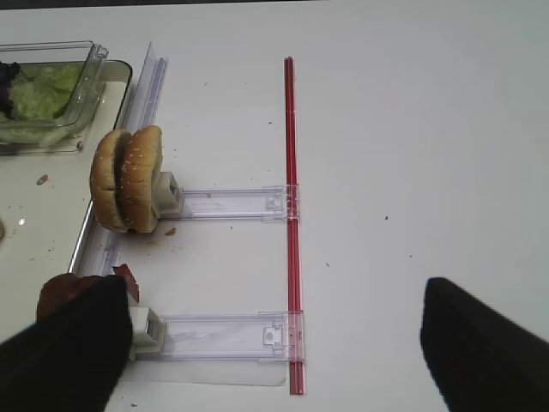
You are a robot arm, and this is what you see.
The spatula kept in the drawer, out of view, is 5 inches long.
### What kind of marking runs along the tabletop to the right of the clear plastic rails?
A straight red stripe with a thin dark line along it runs down the tabletop.

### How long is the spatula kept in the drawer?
The spatula in the drawer is 5 inches long.

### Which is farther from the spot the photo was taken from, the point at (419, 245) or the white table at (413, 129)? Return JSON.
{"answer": "white table at (413, 129)"}

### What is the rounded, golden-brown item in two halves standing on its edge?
It is a burger bun.

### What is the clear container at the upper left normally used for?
Holding food

